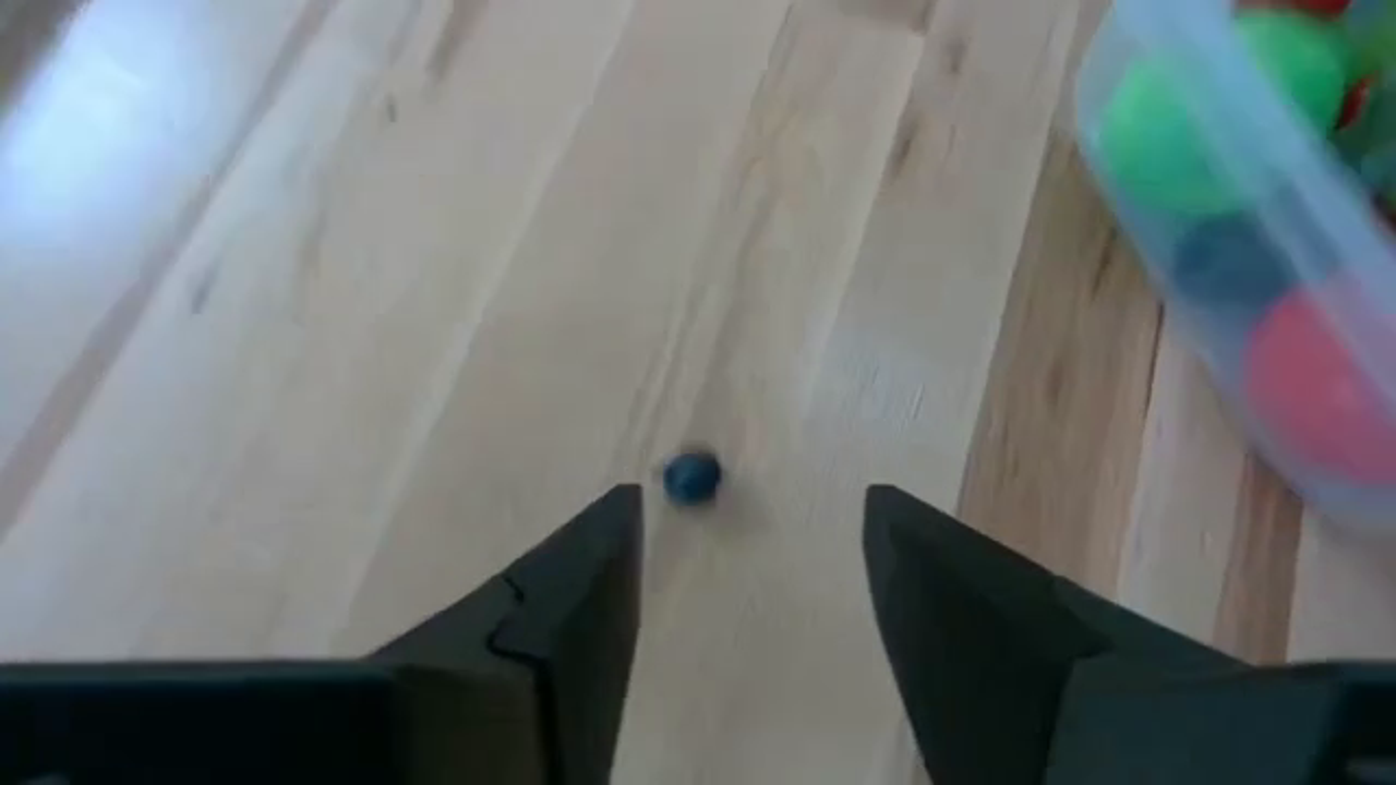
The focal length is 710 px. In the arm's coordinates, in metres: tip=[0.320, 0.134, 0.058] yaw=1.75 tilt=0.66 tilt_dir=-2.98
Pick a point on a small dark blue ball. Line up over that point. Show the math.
Small dark blue ball: at (692, 478)
Going straight down, the gripper lands at: (741, 561)
Error right in the picture ≈ -0.012 m
Error up in the picture ≈ 0.019 m
Picture right, in the arm's axes = (cos(yaw), sin(yaw)) = (cos(1.75), sin(1.75)) = (-0.178, 0.984)
Picture up, in the arm's axes = (-sin(yaw), cos(yaw)) = (-0.984, -0.178)
Move = error right × picture right + error up × picture up = -0.012 × (-0.178, 0.984) + 0.019 × (-0.984, -0.178) = (-0.017, -0.015) m
Goal = tip + move = (0.320, 0.134) + (-0.017, -0.015) = (0.303, 0.119) m
Distance to move = √((-0.017)² + (-0.015)²) = 0.023 m
Already lined up (within 0.02 m)? 0.023 ≥ 0.02, so no
